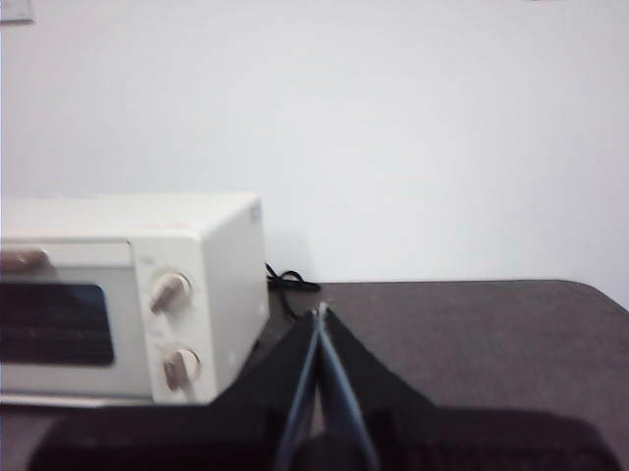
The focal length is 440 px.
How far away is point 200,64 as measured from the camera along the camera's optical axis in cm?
72.1

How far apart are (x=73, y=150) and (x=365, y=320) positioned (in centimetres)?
57.8

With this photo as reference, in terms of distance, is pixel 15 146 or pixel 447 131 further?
pixel 15 146

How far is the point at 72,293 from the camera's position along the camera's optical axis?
410mm

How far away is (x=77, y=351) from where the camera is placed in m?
0.429

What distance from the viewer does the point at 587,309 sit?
2.191ft

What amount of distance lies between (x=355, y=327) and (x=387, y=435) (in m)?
0.590

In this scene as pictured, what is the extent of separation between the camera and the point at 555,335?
0.599 metres

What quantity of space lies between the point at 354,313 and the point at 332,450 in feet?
1.907

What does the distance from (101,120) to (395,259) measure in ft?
1.834

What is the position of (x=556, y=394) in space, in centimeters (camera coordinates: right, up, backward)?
(25.0, -17.2, -47.5)

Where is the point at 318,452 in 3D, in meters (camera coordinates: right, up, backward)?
(-0.001, -0.079, -0.160)

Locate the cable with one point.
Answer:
(286, 283)

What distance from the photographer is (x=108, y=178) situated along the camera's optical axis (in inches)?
30.80

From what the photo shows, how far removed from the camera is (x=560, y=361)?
537mm

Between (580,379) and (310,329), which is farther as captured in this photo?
(580,379)

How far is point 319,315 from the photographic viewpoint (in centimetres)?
12.7
